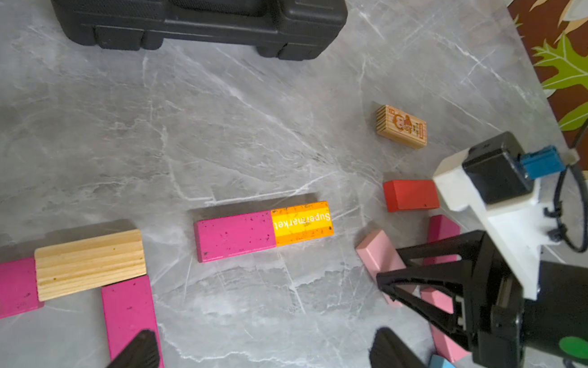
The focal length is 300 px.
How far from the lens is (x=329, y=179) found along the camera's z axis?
0.985 feet

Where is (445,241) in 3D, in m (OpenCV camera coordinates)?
(0.127, 0.046, 0.274)

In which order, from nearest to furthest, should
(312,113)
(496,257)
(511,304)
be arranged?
(511,304) < (496,257) < (312,113)

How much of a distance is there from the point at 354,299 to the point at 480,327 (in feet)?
0.308

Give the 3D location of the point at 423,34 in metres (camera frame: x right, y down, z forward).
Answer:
(0.179, -0.196, 0.441)

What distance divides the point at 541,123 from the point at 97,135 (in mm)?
635

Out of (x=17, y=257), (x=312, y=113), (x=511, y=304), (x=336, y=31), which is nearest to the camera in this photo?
(x=17, y=257)

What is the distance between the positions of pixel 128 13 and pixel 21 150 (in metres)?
0.113

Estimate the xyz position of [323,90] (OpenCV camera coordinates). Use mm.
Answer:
(29, -94, 325)

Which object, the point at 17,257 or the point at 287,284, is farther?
the point at 287,284

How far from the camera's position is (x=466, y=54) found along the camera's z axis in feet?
1.575

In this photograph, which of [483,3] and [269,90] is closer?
[269,90]

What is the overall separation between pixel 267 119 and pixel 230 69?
0.185ft

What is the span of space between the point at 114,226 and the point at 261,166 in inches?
4.88

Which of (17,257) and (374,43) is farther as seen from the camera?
(374,43)

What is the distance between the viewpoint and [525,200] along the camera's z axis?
0.626ft

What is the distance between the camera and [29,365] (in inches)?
6.44

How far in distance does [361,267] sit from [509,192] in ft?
0.448

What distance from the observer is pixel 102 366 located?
18.1 cm

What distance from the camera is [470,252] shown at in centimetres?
26.1

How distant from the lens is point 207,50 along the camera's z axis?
0.270 m

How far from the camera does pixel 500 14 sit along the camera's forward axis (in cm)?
56.8

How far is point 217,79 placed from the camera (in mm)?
268
